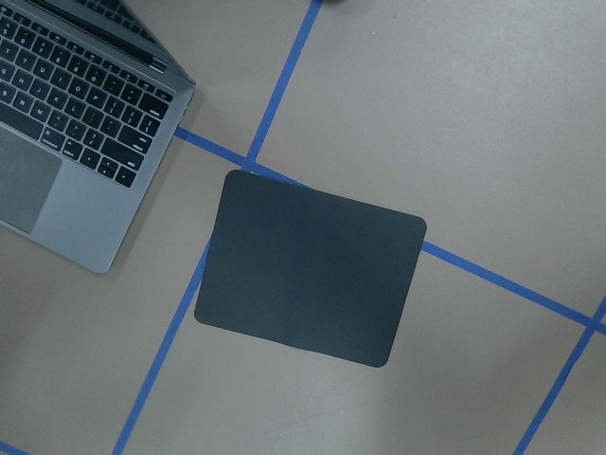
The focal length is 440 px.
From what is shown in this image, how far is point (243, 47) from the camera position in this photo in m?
0.42

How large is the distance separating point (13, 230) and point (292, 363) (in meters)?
0.32

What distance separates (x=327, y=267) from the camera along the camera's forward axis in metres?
0.45

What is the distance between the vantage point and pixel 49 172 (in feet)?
1.42

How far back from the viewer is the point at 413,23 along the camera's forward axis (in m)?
0.42

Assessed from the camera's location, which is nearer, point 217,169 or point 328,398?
point 217,169

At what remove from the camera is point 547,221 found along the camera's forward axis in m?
0.44

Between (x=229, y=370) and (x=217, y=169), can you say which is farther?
(x=229, y=370)

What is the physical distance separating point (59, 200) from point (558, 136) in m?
0.50

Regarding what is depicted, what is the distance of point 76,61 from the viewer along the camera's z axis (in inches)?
16.44

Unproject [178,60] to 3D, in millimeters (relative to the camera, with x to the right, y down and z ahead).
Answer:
(-121, -160, 423)

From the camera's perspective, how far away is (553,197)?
43.7cm

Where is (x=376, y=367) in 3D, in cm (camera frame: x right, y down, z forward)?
(7.7, 15.0, 46.3)

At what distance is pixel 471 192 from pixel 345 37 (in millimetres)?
196

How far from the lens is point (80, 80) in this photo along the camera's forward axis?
42.0 centimetres

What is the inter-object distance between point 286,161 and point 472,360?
0.937 ft

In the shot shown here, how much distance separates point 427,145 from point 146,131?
27.6 cm

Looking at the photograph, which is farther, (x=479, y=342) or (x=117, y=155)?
(x=479, y=342)

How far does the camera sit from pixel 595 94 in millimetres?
423

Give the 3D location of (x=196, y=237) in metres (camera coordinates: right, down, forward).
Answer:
(-0.109, 0.012, 0.446)

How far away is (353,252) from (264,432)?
0.722ft
